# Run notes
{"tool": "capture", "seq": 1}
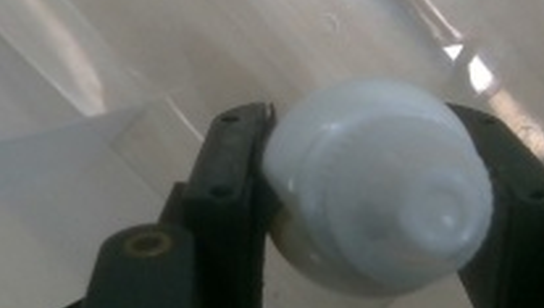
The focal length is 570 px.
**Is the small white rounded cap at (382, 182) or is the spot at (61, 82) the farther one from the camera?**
the spot at (61, 82)

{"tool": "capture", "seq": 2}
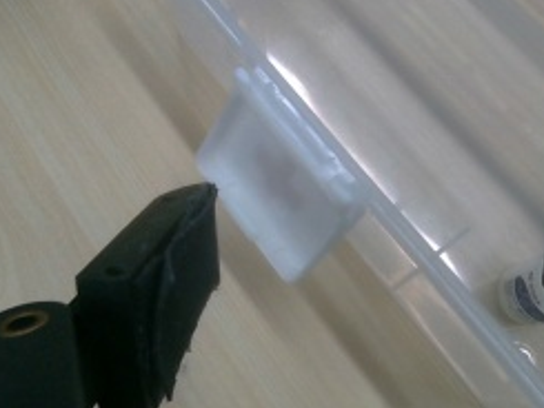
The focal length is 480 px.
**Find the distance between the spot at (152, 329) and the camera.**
7.4 centimeters

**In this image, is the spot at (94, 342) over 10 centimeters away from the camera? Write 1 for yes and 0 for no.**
0

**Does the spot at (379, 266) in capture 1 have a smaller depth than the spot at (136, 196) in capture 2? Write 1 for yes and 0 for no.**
1

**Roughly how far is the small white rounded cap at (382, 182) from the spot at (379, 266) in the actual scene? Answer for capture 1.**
1.0 centimeters

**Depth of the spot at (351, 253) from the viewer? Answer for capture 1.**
7.0 centimeters

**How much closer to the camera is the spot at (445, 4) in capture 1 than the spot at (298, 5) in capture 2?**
13.2 centimeters

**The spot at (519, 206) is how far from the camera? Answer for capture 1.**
7.3 centimeters

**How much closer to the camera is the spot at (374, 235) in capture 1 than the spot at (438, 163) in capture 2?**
18.8 centimeters

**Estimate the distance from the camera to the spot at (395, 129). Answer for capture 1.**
7.1 centimeters

